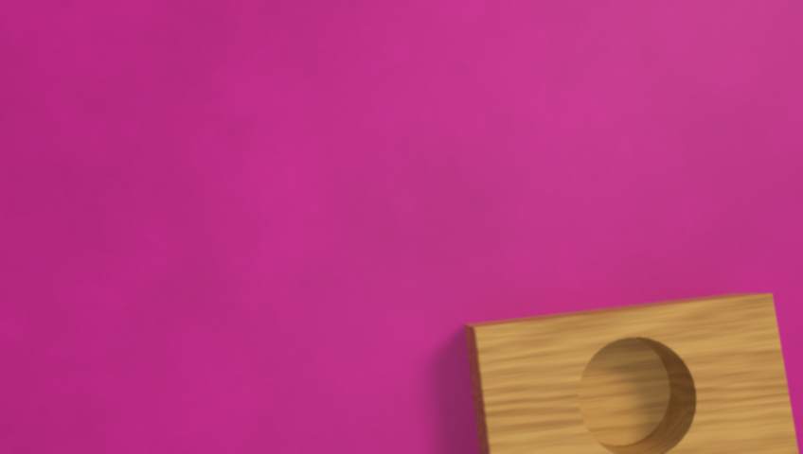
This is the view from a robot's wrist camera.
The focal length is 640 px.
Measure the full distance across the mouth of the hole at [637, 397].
Approx. 3.9 cm.
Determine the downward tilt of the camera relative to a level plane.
Approx. 84 deg.
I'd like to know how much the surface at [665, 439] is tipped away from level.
Approx. 90 deg.
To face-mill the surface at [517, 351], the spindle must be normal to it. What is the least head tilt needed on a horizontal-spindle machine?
Approx. 90 deg.
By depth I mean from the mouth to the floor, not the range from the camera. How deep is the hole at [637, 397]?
Approx. 1.9 cm.
